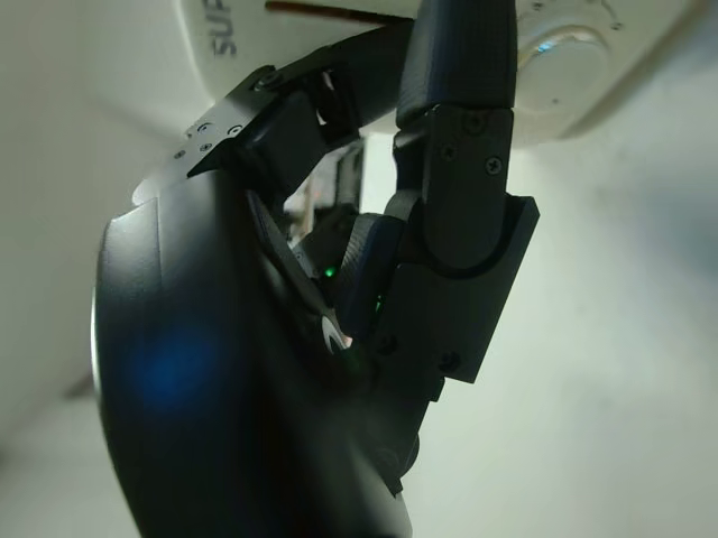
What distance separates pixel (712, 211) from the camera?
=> 107 millimeters
